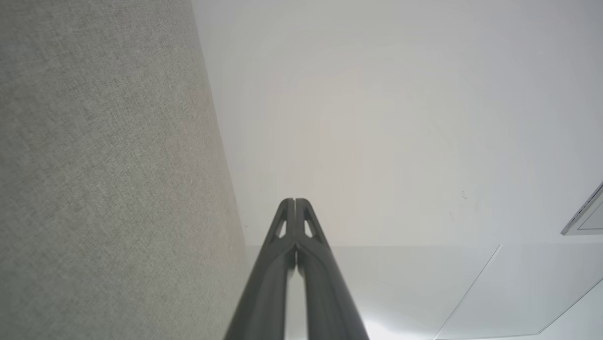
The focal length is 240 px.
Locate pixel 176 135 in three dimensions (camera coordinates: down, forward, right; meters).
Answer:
(-0.036, 0.250, -0.129)

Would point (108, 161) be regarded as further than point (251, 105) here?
No

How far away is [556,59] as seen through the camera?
16.79 inches

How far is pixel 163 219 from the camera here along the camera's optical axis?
0.743ft

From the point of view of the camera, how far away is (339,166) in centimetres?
62.6

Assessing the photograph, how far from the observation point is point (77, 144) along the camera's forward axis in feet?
0.47

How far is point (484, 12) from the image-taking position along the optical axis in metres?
0.39

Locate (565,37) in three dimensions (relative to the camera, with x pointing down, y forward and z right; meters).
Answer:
(-0.237, 0.410, 0.475)

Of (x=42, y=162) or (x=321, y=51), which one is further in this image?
(x=321, y=51)

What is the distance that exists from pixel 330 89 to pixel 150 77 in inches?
14.77

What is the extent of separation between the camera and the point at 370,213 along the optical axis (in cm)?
71.0

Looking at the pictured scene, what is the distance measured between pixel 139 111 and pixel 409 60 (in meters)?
0.46

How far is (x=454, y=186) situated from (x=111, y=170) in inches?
27.17

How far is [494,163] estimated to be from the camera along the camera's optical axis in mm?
568

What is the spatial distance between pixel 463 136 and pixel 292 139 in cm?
38.2

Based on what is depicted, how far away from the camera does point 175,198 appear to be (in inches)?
9.71

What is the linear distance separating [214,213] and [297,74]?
0.33 meters

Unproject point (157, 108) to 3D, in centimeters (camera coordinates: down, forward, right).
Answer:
(-5.6, 21.8, -13.2)

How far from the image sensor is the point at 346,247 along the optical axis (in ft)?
2.63

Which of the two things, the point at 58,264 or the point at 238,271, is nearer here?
the point at 58,264

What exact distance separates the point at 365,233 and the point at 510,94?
50.0 cm

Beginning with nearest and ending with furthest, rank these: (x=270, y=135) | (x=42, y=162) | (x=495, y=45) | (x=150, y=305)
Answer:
(x=42, y=162)
(x=150, y=305)
(x=495, y=45)
(x=270, y=135)

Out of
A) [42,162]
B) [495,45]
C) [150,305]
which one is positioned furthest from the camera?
[495,45]
